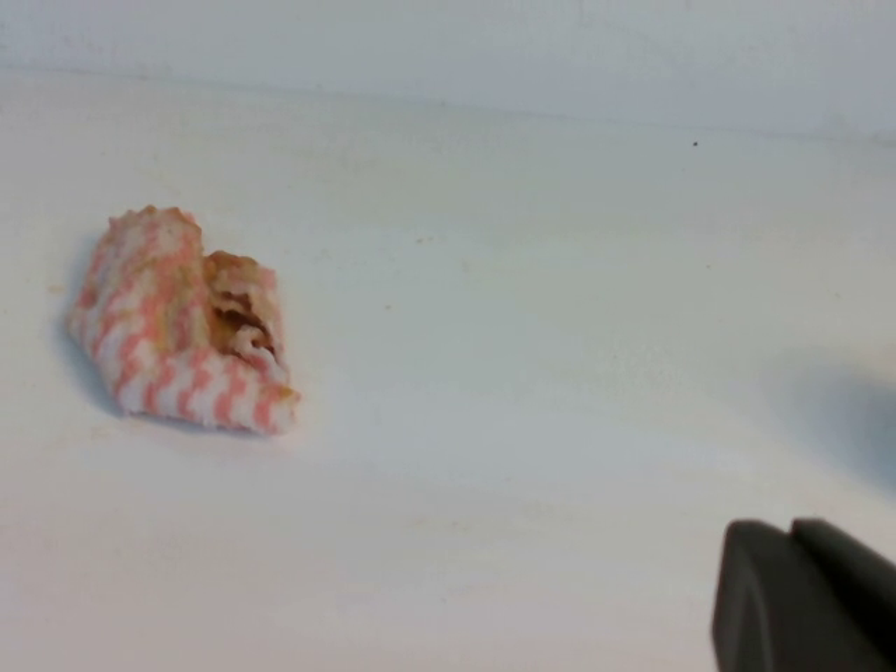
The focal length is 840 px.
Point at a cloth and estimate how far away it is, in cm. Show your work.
Location: (181, 342)
Edge pixels: (78, 296), (283, 334)
Size in pixels = √((283 - 78)² + (334 - 296)²) = 208 px
Real size ≈ 9.0 cm
Distance = focal length × real size / size in pixels = 840 × 9.0 / 208 = 36.3 cm
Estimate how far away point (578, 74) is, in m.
0.569
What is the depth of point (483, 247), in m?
0.452
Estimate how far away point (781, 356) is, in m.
0.413
